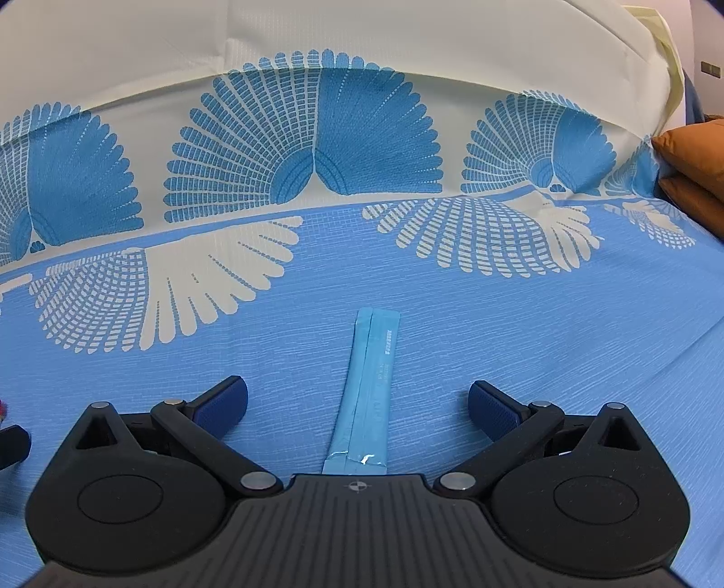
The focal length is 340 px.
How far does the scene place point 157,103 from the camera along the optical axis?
22.1cm

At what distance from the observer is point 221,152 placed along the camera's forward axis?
0.262 meters

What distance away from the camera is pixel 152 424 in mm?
80

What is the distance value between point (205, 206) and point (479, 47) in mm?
317

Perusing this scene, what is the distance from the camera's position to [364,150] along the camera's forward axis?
29.4cm

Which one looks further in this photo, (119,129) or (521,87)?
(521,87)

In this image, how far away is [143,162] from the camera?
0.797 ft

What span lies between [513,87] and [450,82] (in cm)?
7.9

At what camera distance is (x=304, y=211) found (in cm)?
29.5

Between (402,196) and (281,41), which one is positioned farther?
(402,196)

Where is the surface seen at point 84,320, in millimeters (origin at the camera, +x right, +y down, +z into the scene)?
(-203, 13, 188)

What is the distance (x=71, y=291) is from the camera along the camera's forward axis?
0.682 ft

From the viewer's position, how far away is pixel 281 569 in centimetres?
3.6

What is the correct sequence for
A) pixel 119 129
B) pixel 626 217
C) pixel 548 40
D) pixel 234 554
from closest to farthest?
pixel 234 554 → pixel 119 129 → pixel 548 40 → pixel 626 217

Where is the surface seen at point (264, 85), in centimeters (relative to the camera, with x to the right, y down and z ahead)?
(-8.4, -18.9, 24.3)

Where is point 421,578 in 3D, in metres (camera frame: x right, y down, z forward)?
(0.008, 0.038, 0.034)

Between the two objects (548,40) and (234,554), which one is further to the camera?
(548,40)

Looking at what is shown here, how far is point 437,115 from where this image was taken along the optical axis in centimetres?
28.8

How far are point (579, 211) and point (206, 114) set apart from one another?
0.395 m

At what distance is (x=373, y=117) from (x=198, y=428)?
293 millimetres

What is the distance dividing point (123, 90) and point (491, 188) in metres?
0.388

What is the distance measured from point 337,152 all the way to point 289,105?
6.3 centimetres

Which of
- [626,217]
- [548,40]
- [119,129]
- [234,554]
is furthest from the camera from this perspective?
[626,217]
